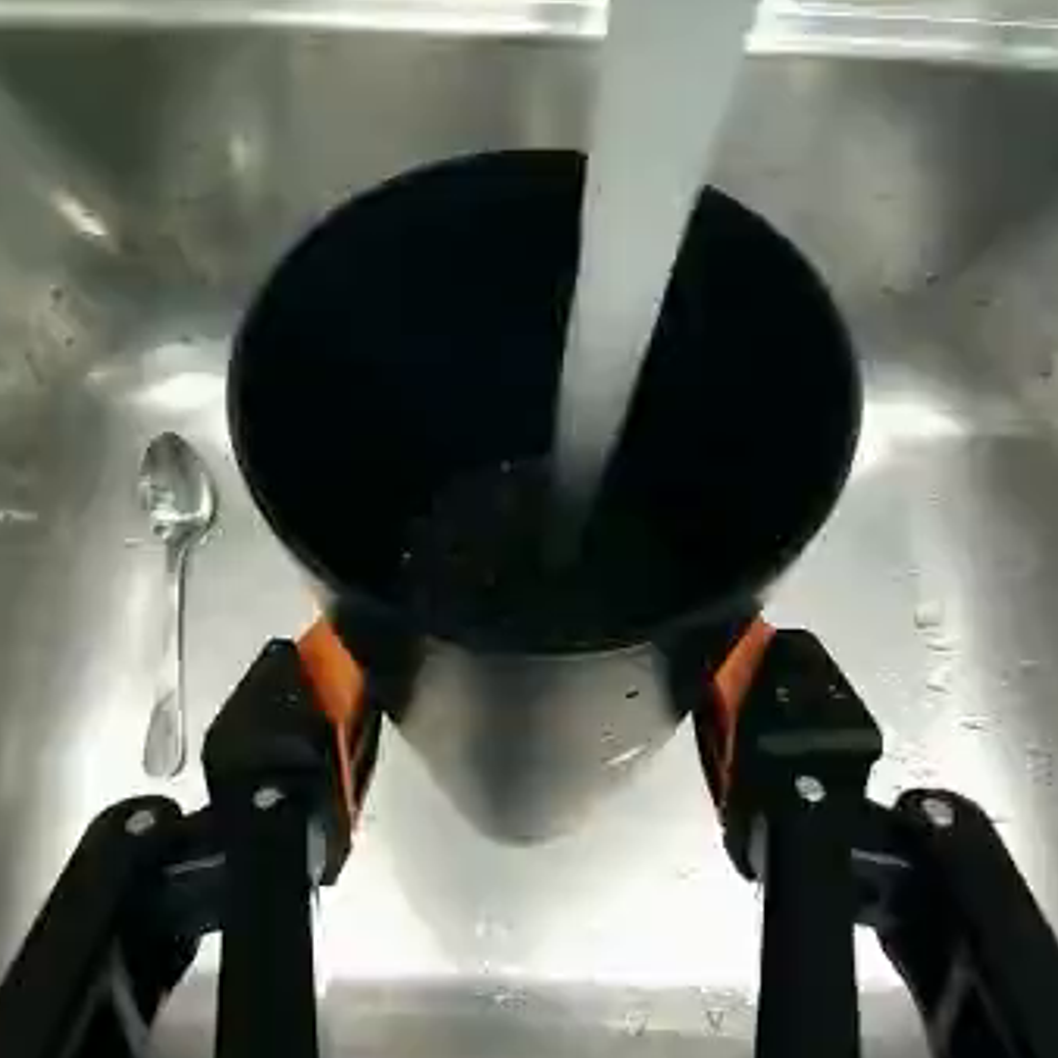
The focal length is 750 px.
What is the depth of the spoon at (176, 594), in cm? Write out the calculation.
True size ≈ 16.9 cm
Endpoints: (176, 436), (176, 771)
Size in the image = 771 − 436 = 335 px
Depth = focal length × true size / size in the image = 750 × 16.9 / 335 = 37.8 cm
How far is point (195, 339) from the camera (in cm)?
39.6
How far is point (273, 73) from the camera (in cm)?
26.4
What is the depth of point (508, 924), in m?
0.35
